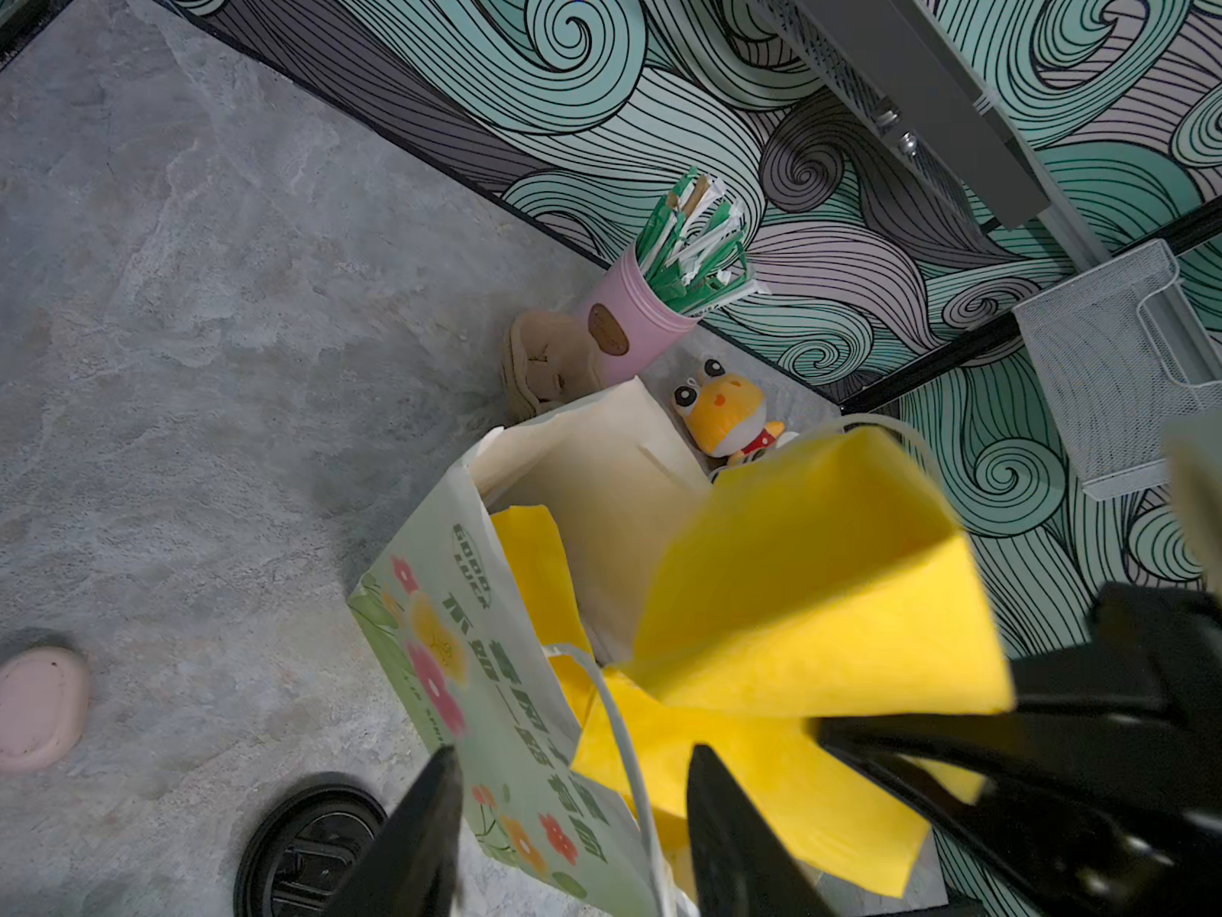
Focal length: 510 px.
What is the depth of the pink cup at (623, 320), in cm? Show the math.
Actual span: about 9.4 cm
Edges: (595, 287), (656, 357)
Span in the image = sqrt((656 - 595)^2 + (357 - 287)^2) = 93 px
Distance from the camera = focal length * actual span / span in the image = 510 * 9.4 / 93 = 51.5 cm
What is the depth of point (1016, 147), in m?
0.558
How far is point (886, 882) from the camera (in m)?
0.174
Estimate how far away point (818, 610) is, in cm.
12.7
